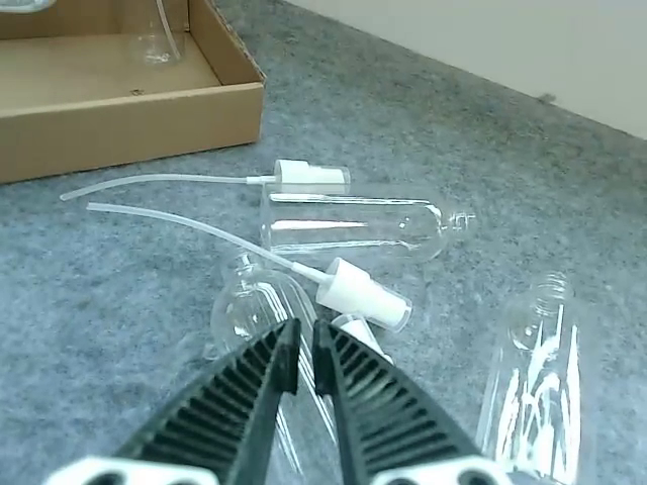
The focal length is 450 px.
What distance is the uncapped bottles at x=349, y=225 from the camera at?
roughly 25.9 centimeters
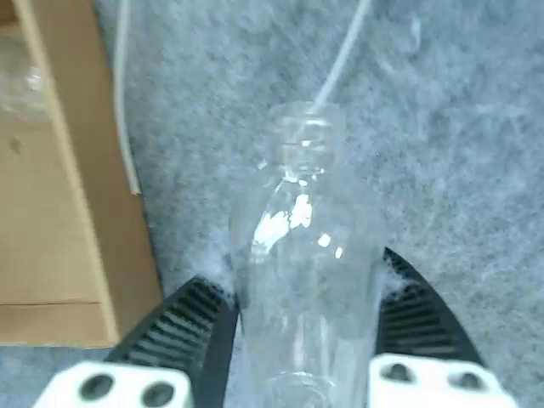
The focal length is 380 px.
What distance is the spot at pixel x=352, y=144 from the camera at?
roughly 16.2 centimeters
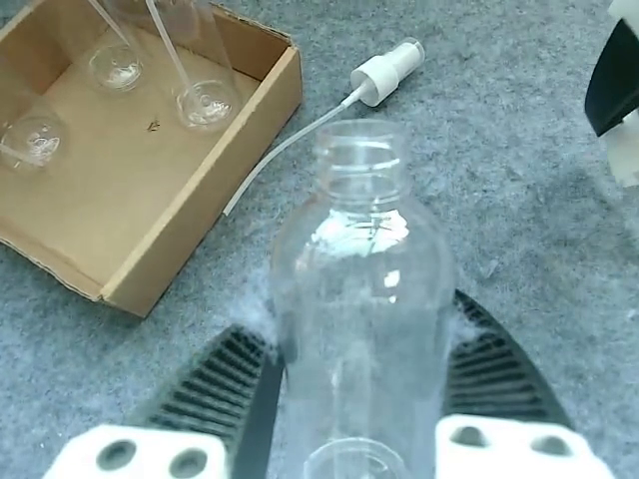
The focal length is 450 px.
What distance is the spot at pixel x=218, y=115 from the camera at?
roughly 26.0 centimeters
